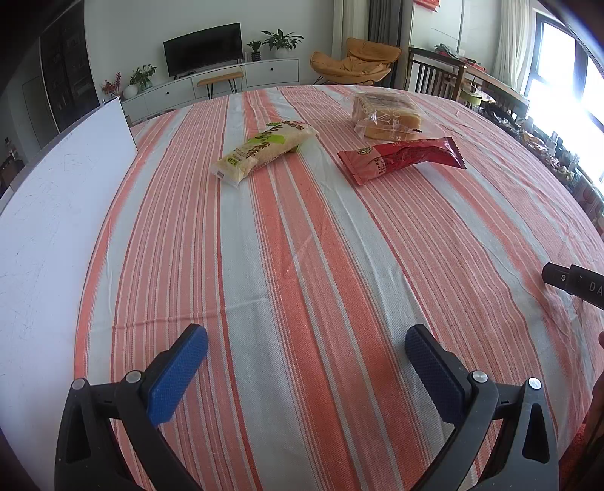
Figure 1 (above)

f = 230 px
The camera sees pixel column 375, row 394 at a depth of 0.09 meters.
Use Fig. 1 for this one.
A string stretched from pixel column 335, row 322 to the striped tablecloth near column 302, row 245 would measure 0.05 meters.
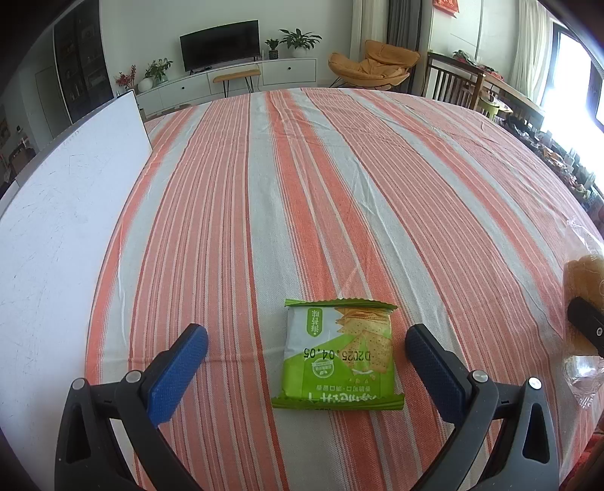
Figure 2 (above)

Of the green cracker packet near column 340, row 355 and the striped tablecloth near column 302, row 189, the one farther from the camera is the striped tablecloth.
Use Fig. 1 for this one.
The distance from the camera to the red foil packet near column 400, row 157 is 0.17 meters.
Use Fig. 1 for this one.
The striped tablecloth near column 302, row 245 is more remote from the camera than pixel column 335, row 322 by 0.03 meters.
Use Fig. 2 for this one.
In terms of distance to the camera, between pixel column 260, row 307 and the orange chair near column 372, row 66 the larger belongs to the orange chair near column 372, row 66.
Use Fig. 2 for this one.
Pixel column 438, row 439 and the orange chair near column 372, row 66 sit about 2.34 meters from each other.
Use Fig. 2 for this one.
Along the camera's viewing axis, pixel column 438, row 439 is 0.07 meters out.
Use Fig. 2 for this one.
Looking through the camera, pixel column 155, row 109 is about 1.80 meters away.
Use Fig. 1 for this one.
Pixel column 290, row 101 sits 0.33 meters from the camera.
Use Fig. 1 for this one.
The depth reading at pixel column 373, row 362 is 0.10 meters.
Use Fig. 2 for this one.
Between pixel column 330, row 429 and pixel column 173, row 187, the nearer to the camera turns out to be pixel column 330, row 429.
